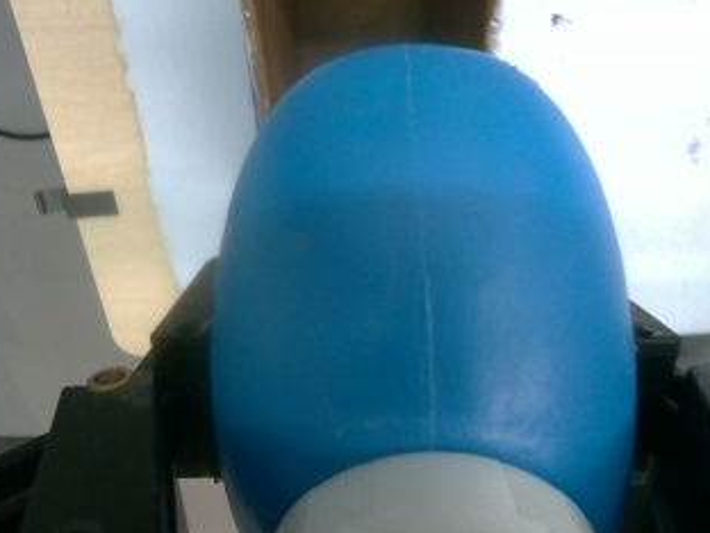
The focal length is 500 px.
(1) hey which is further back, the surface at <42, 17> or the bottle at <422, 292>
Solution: Depth comparison of the surface at <42, 17> and the bottle at <422, 292>: the farther is the surface at <42, 17>.
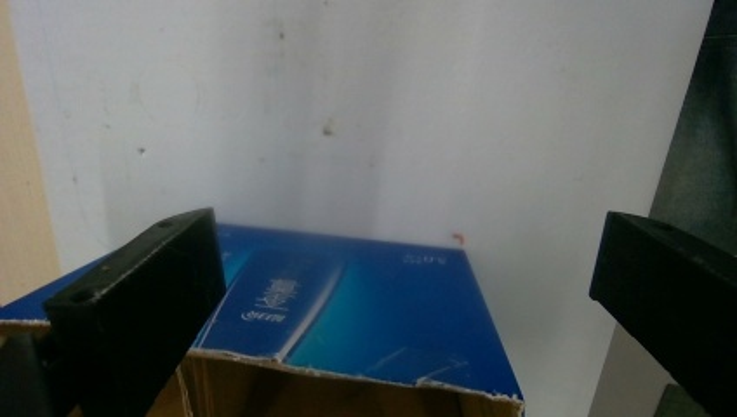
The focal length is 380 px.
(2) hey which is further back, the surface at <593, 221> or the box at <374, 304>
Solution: Depth comparison of the surface at <593, 221> and the box at <374, 304>: the farther is the surface at <593, 221>.
